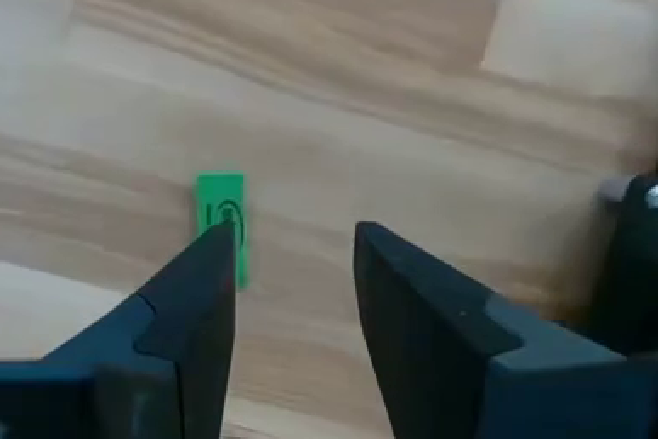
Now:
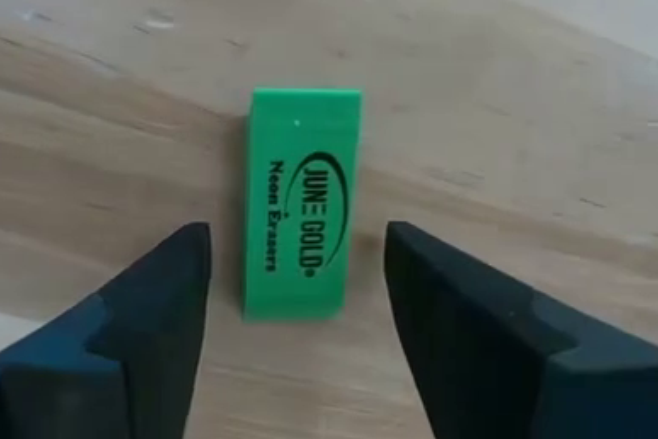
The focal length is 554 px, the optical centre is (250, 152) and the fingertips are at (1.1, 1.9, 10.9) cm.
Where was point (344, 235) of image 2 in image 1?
[241, 238]
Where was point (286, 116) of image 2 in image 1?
[212, 185]
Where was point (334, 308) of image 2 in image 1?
[246, 282]
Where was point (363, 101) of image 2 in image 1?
[245, 178]
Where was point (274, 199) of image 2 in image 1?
[208, 221]
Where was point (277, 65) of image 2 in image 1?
[208, 164]
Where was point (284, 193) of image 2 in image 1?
[213, 219]
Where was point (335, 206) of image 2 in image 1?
[237, 225]
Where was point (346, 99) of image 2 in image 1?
[237, 177]
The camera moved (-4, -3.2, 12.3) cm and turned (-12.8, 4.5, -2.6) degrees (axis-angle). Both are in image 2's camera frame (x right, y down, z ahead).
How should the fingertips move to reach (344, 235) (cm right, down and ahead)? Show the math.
Same point in image 1: (241, 238)
Lens distortion: small
With the camera's turn undone = (241, 238) rotated by (12.8, -4.5, 2.6) degrees = (196, 112)
Shift in x = 196 - 344 = -148 px
Pixels from centre = 196 - 250 = -54 px
Depth = (focal length * move right - pixels from centre * move ahead) / shift = (554 * (-4) - (-54) * 12.3) / (-148) = (-2216 - (-664.2)) / (-148) = -1551.8 / (-148) = 10.5 cm
Right of the camera = (x - centre x) * depth / focal length = (344 - 250) * 10.5 / 554 = 1.8 cm
Down from the camera = (y - centre y) * depth / focal length = (235 - 152) * 10.5 / 554 = 1.6 cm
From the fingertips = (right, down, depth) - fingertips = (1.8, 1.6, 10.5) - (1.1, 1.9, 10.9) = (0.7, -0.3, -0.4) cm
Between the fingers? yes
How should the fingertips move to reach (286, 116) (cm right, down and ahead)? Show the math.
Same point in image 1: (212, 185)
Lens distortion: small
With the camera's turn undone = (212, 185) rotated by (12.8, -4.5, 2.6) degrees = (168, 57)
Shift in x = 168 - 286 = -118 px
Pixels from centre = 168 - 250 = -82 px
Depth = (focal length * move right - pixels from centre * move ahead) / shift = (554 * (-4) - (-82) * 12.3) / (-118) = (-2216 - (-1008.6)) / (-118) = -1207.4 / (-118) = 10.2 cm
Right of the camera = (x - centre x) * depth / focal length = (286 - 250) * 10.2 / 554 = 0.7 cm
Down from the camera = (y - centre y) * depth / focal length = (116 - 152) * 10.2 / 554 = -0.7 cm
From the fingertips = (right, down, depth) - fingertips = (0.7, -0.7, 10.2) - (1.1, 1.9, 10.9) = (-0.4, -2.6, -0.7) cm
Between the fingers? no
